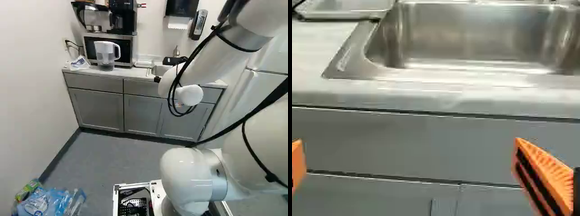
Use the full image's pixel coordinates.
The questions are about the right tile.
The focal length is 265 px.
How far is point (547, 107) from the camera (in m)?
0.379
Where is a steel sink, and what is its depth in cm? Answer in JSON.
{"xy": [519, 38], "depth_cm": 78.8}
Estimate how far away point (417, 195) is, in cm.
50.5
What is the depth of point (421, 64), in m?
0.833
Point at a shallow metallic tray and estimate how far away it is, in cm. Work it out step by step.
Position in the image: (351, 0)
Opposite edges: (307, 1), (396, 1)
Size in pixels = 396 - 307 = 89 px
Actual size: about 23.6 cm
Depth = focal length * actual size / size in pixels = 265 * 23.6 / 89 = 70.3 cm
